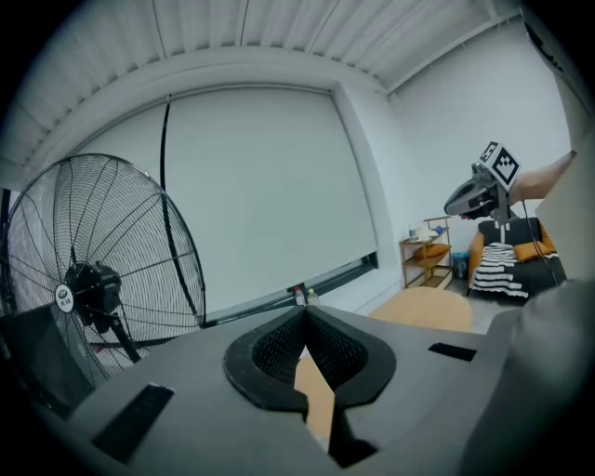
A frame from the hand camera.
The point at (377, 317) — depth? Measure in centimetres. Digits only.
67.1

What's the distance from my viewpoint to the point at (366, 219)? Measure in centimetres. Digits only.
132.5

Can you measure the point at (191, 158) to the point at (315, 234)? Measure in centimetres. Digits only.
112.4

